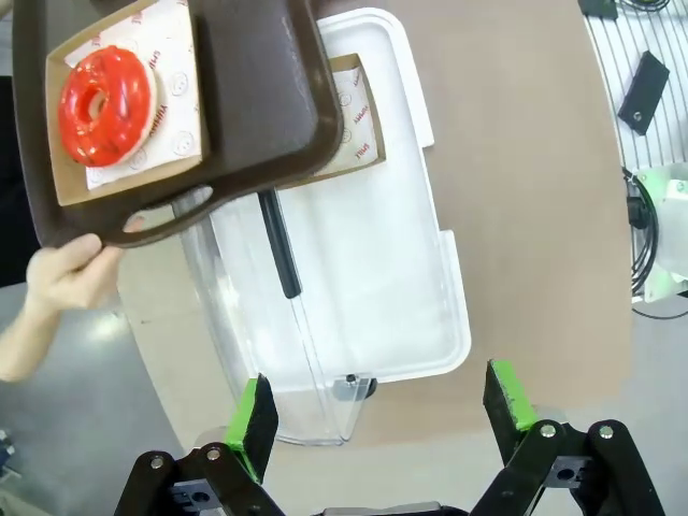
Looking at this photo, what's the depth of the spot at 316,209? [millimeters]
443 mm.
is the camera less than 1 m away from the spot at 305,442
yes
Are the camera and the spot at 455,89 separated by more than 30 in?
no
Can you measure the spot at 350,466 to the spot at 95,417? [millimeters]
1619 mm
